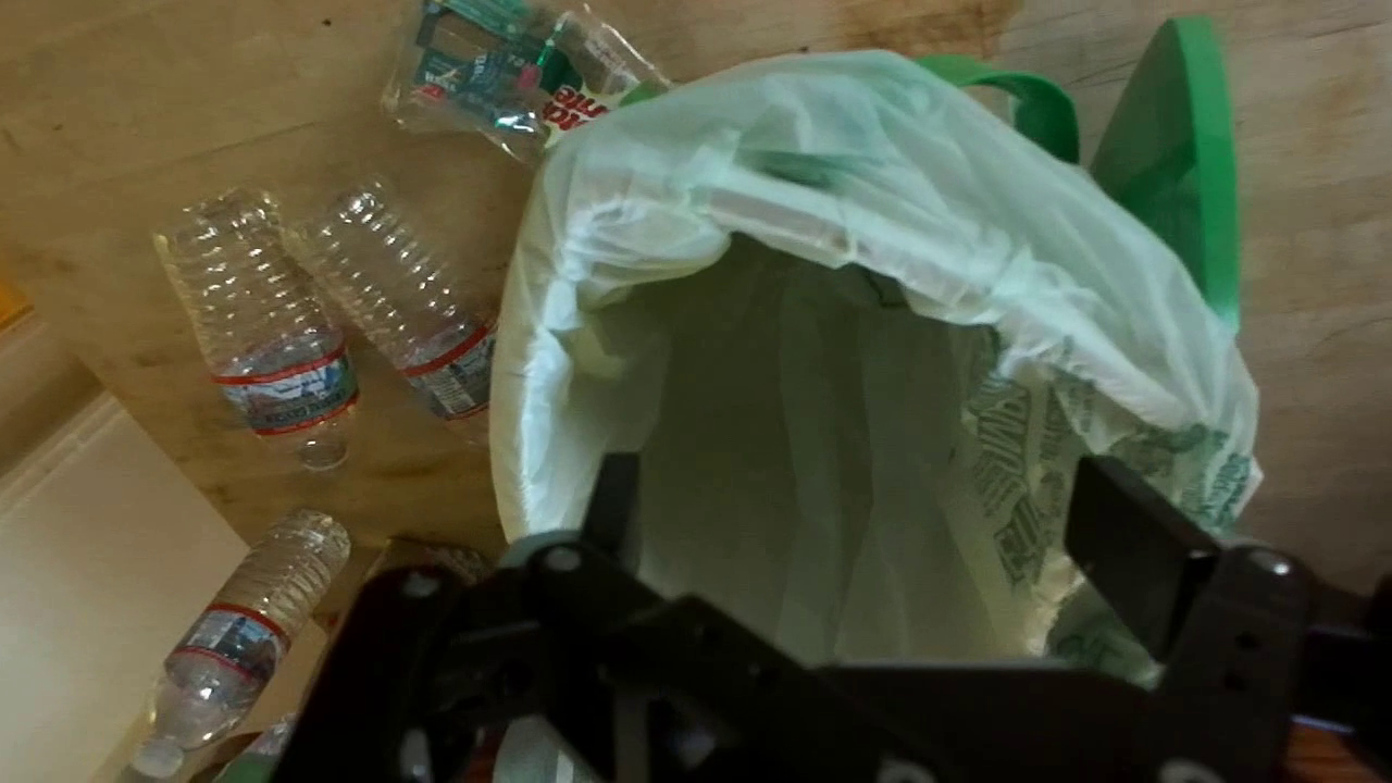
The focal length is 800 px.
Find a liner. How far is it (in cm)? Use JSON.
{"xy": [935, 224], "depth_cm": 18.0}
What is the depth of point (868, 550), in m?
0.37
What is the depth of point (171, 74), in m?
0.42
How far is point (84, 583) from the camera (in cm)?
166.4
